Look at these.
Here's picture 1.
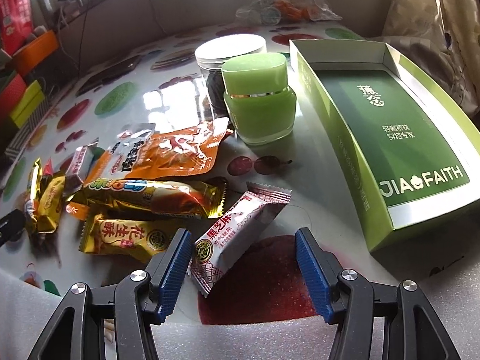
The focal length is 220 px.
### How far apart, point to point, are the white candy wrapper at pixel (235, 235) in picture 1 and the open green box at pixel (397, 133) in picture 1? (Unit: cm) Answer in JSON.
{"estimate_cm": 17}

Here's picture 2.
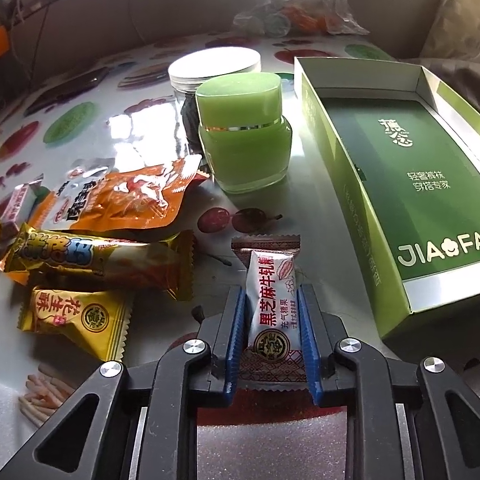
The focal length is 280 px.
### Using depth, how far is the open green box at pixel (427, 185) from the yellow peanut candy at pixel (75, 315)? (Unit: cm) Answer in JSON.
{"estimate_cm": 23}

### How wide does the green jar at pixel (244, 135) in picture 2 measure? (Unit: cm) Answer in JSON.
{"estimate_cm": 5}

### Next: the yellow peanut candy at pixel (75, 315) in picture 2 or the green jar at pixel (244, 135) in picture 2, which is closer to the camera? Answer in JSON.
{"estimate": "yellow peanut candy"}

